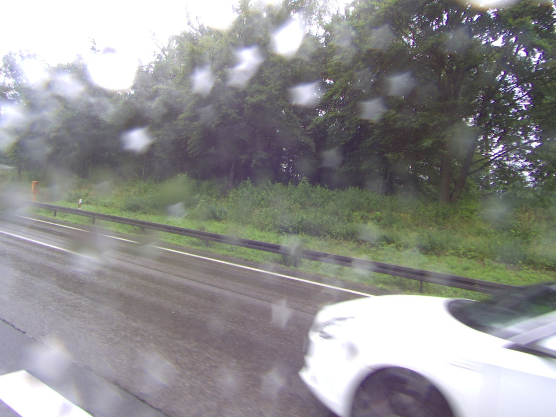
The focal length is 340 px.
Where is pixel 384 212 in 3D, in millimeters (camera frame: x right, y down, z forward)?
(4955, 203, 16276)

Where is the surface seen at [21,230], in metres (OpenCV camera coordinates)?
(-8.86, 0.73, 11.49)

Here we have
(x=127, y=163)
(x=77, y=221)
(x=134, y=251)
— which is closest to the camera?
(x=134, y=251)

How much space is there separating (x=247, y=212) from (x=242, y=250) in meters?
4.61

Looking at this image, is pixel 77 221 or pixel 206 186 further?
pixel 206 186

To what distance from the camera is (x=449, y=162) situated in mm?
17953

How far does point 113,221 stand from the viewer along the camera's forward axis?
18.6 metres

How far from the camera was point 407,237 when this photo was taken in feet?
44.0

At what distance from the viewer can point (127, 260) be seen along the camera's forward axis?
860 centimetres

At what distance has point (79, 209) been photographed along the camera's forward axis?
21550 millimetres

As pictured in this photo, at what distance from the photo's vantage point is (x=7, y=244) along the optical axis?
26.7 feet

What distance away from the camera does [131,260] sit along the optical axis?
8676 millimetres

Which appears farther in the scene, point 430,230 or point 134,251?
point 430,230

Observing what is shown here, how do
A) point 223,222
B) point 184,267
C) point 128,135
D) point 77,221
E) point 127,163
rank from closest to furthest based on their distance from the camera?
point 184,267, point 223,222, point 77,221, point 128,135, point 127,163

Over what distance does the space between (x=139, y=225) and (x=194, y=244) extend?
343 centimetres

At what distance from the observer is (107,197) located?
24.1 m

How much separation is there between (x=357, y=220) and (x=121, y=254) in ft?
33.7

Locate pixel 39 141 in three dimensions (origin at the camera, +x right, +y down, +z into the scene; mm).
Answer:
(-23842, -6402, 33573)

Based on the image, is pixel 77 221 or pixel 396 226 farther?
pixel 77 221

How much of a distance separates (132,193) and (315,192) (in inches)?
538

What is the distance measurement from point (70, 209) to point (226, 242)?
11.2 meters

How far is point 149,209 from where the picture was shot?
20.0 metres

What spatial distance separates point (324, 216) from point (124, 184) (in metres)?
18.9
